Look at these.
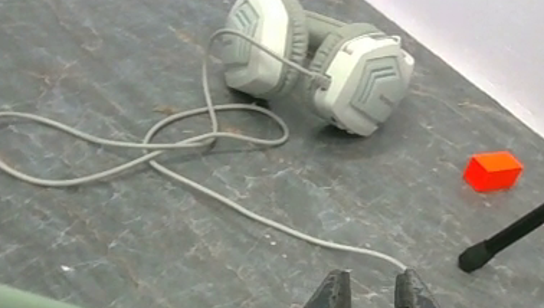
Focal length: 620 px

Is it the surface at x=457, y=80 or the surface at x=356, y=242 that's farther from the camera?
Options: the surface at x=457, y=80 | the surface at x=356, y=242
the surface at x=457, y=80
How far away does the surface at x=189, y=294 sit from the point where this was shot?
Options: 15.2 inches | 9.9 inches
15.2 inches
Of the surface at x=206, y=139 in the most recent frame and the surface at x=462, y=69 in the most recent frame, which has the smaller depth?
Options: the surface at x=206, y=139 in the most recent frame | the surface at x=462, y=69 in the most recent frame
the surface at x=206, y=139 in the most recent frame
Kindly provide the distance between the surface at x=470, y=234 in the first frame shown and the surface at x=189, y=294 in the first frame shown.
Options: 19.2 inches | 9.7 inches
9.7 inches
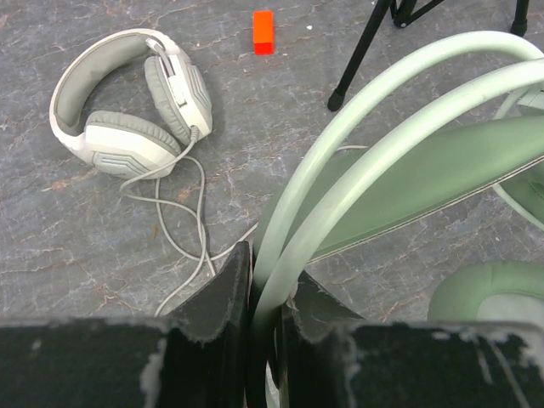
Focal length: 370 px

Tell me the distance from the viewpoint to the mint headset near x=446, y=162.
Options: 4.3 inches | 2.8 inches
4.3 inches
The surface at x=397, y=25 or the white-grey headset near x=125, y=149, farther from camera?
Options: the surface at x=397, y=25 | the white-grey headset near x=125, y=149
the surface at x=397, y=25
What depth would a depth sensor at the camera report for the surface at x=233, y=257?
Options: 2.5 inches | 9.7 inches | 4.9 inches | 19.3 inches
4.9 inches
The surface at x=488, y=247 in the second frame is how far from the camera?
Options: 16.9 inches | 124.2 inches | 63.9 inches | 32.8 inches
16.9 inches
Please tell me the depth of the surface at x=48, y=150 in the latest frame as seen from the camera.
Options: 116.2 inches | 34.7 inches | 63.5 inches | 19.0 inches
19.0 inches
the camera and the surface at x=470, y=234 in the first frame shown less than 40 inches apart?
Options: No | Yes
Yes
